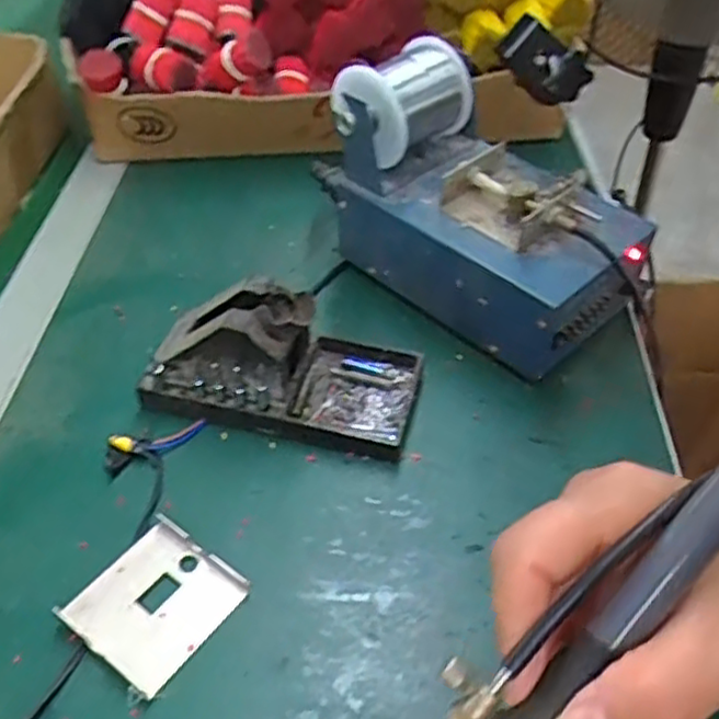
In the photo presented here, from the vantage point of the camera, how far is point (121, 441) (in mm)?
433

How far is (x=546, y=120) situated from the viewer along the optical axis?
69.0 cm

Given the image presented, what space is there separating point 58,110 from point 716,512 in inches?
27.01

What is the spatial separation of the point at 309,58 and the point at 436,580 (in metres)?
0.51

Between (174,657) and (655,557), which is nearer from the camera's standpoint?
(655,557)

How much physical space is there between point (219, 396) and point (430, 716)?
210 millimetres

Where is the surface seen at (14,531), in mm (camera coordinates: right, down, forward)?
(-187, 93, 404)

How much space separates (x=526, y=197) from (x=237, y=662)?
0.33 meters

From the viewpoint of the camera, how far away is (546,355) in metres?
0.46

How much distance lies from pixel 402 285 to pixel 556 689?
0.36 metres

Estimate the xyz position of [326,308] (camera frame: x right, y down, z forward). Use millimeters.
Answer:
(-25, -38, 551)

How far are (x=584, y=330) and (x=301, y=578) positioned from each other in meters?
0.24

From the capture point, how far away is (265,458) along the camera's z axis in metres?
0.44

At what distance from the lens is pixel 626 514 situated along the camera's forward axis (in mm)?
210

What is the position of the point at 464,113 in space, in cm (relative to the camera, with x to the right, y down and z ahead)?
(7.5, -17.6, 53.5)

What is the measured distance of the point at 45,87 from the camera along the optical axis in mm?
672

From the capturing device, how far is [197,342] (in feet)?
1.42

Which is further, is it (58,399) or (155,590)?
(58,399)

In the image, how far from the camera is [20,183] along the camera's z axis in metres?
0.64

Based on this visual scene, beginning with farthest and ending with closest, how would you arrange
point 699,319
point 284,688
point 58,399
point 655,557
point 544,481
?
point 699,319
point 58,399
point 544,481
point 284,688
point 655,557

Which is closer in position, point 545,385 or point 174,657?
point 174,657

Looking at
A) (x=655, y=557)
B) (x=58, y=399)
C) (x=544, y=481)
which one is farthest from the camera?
(x=58, y=399)

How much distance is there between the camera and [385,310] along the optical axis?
1.760 feet
